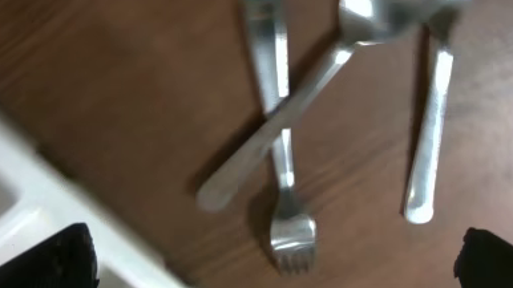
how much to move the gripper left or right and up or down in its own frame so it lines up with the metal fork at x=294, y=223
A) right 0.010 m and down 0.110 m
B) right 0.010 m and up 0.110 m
A)
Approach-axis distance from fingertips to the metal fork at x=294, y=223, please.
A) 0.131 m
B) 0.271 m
A)
